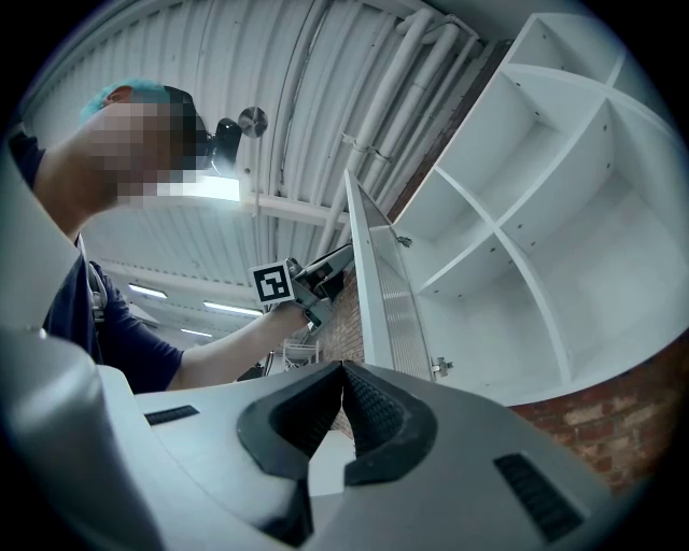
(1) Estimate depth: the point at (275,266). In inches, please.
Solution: Approx. 9.6 in.
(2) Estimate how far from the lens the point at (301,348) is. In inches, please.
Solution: Approx. 108.8 in.
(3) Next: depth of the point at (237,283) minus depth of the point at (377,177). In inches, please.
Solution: Approx. 68.6 in.
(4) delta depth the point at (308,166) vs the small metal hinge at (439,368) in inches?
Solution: Approx. 36.3 in.
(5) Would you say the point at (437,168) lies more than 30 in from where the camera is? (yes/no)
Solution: No.
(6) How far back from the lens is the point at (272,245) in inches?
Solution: Approx. 80.9 in.
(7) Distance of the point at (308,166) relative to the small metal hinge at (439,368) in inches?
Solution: Approx. 64.5 in.
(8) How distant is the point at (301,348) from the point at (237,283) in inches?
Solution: Approx. 67.8 in.
